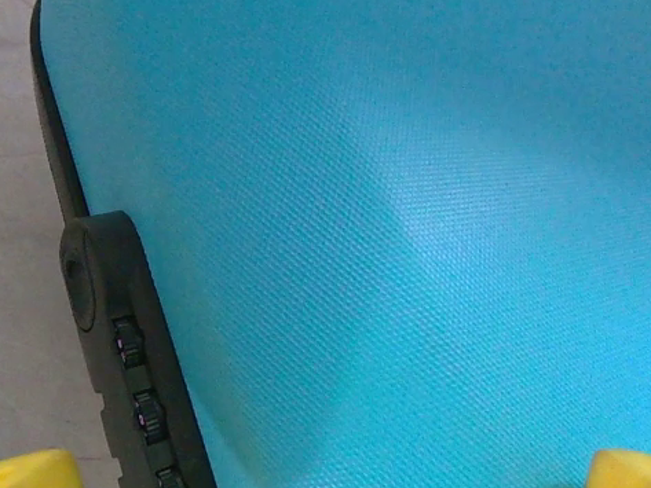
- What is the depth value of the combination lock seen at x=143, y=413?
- ~10.0 centimetres
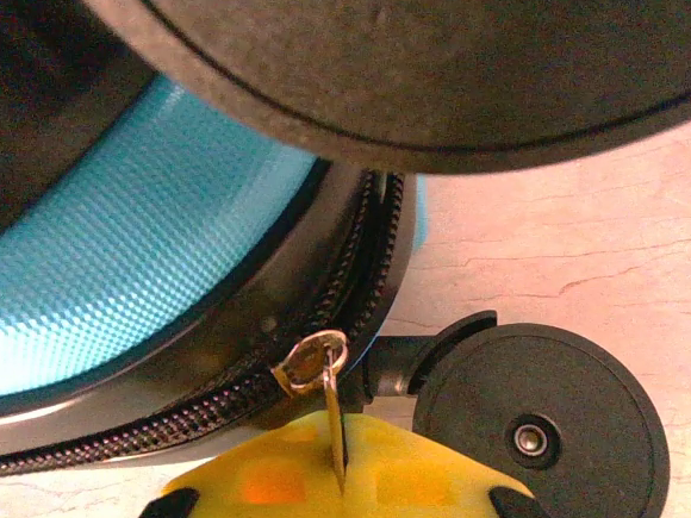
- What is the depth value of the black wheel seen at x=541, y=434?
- ~12.1 centimetres
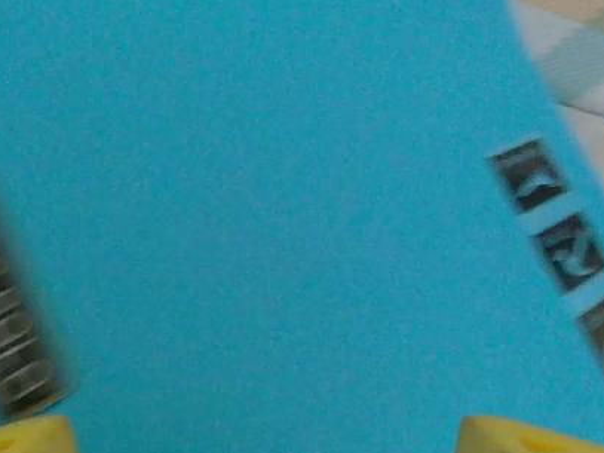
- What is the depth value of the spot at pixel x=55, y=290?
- ~12.0 centimetres
